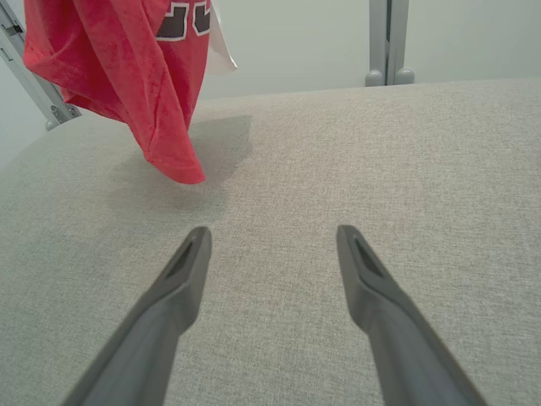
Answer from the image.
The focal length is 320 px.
Prompt: Which is the more faraway one, pixel (410, 332) or the garment at (133, 64)?
Response: the garment at (133, 64)

Prompt: What's the distance to the metal post at (396, 31) from the camera position in cm?
Response: 69.0 cm

Prompt: Is distance camera to pixel (393, 68) smaller than 30 cm?
Response: no

Prompt: State how much farther from the camera pixel (470, 339) is than pixel (140, 345). Report lengths in cm.
Response: 11.8 cm

